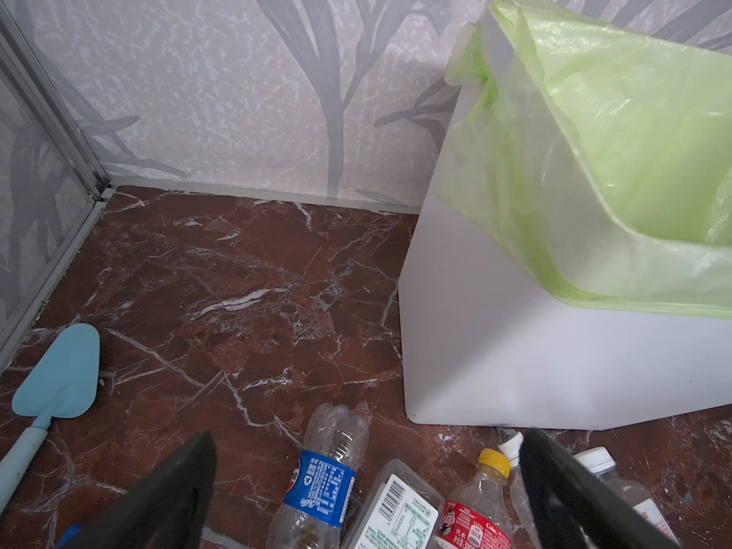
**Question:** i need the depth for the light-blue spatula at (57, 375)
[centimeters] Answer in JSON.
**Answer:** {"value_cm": 32.4}

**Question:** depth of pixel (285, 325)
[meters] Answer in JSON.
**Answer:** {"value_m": 0.406}

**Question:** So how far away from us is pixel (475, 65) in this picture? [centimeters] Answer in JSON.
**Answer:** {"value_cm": 21.7}

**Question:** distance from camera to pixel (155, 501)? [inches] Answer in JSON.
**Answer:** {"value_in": 2.8}

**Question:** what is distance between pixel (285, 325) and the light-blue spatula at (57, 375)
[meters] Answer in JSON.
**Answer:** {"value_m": 0.234}

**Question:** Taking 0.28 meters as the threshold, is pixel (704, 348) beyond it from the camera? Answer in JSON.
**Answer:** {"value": false}

